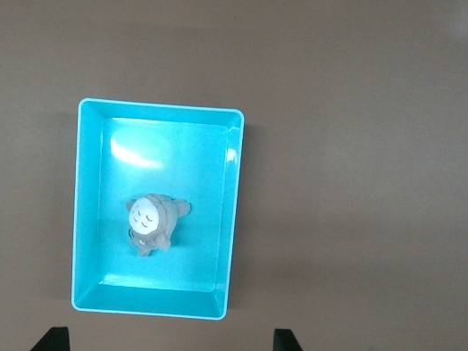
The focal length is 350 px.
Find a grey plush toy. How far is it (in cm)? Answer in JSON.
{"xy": [155, 213], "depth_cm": 54.2}
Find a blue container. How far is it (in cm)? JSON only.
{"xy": [139, 149], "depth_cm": 60.8}
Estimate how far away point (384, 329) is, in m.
0.66
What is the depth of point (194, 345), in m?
0.66
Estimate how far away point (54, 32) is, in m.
0.58
